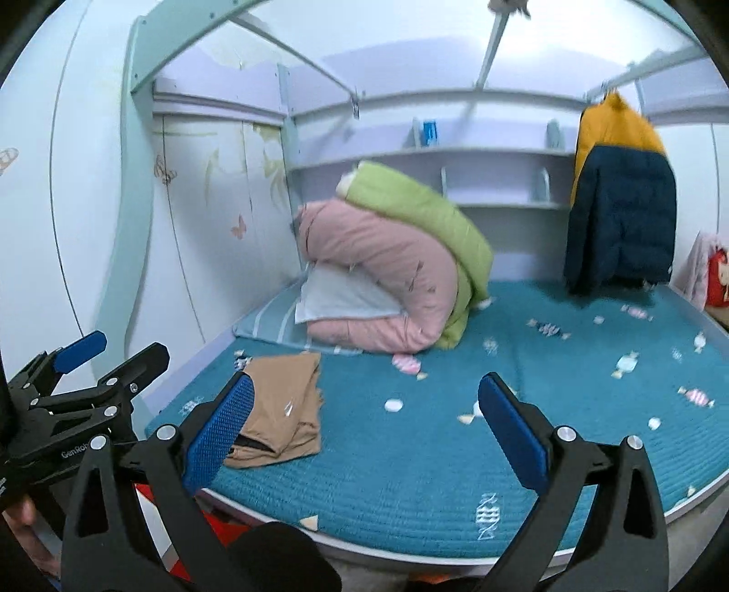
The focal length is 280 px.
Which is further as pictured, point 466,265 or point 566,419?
point 466,265

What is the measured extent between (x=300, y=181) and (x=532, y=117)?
4.010ft

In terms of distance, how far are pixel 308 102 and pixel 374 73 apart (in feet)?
1.201

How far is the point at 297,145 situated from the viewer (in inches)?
50.97

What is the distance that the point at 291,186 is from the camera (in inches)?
52.73

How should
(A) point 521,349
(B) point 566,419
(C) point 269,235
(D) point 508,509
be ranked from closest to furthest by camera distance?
(D) point 508,509 → (B) point 566,419 → (A) point 521,349 → (C) point 269,235

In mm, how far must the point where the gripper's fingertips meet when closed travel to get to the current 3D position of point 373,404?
596

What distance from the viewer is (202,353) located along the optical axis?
81.9cm

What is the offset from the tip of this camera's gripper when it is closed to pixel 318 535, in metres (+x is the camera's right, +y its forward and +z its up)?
(-0.083, 0.229, -0.386)

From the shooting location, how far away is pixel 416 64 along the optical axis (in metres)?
0.957

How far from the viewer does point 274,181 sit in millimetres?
1226

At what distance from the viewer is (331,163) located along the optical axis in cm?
124.4

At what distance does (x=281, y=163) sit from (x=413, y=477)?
139.6 centimetres

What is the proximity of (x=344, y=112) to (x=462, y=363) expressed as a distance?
1.249 meters

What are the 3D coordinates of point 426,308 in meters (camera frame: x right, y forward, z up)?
(0.179, 0.799, -0.032)

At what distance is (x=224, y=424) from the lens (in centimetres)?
8.7

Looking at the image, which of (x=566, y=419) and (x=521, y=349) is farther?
(x=521, y=349)

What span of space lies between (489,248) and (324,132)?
0.972 metres

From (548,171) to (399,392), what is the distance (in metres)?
1.138

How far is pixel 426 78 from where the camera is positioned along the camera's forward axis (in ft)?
3.215

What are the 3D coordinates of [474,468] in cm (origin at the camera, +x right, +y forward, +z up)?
(21.8, 45.3, -34.2)

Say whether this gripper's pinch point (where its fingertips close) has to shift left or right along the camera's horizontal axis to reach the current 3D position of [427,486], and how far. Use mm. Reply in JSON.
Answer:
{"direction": "right", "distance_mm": 119}

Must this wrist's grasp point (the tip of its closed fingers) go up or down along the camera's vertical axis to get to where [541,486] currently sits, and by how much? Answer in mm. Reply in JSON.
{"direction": "down", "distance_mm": 20}

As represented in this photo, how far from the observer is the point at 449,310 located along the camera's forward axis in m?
0.823

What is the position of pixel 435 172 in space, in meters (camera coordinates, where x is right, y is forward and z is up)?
(0.317, 1.148, 0.561)

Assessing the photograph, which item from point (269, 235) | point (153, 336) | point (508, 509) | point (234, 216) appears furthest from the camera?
point (269, 235)

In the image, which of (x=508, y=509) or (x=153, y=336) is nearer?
(x=508, y=509)
